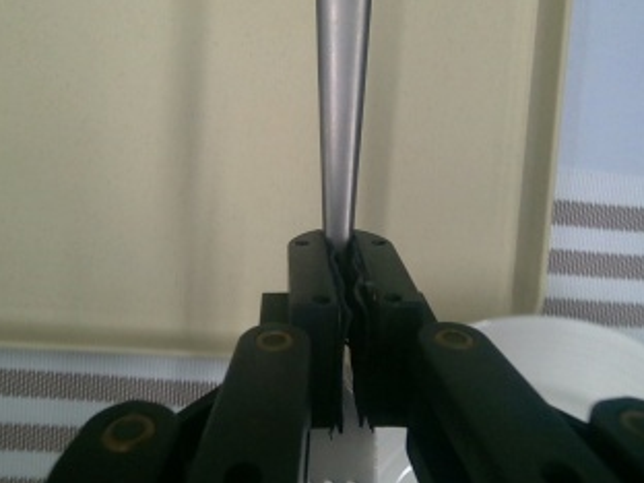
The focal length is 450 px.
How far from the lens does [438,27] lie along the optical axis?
200 mm

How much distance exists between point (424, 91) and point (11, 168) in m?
0.177

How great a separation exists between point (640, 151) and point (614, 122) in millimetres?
20

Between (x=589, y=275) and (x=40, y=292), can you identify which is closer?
(x=40, y=292)

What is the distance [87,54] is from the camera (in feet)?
0.584

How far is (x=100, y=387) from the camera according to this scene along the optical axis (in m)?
0.184

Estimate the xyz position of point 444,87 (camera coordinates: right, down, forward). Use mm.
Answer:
(54, -68, 202)

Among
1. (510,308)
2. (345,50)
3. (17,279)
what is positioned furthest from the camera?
(510,308)

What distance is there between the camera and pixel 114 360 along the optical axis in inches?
7.27

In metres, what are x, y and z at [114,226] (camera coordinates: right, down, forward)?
(-0.087, -0.006, 0.182)

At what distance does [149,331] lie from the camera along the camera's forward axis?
0.610 feet

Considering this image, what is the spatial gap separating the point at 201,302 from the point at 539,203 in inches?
6.02

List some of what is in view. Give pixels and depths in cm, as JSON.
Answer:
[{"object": "tray", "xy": [116, 147], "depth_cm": 18.1}, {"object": "plate", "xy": [585, 353], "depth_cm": 18.5}]

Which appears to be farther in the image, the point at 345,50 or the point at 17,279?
the point at 17,279

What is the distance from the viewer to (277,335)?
0.237 feet

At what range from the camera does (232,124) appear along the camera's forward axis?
18.8cm

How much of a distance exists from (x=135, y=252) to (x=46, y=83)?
78mm

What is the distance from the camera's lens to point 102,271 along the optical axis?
0.597ft
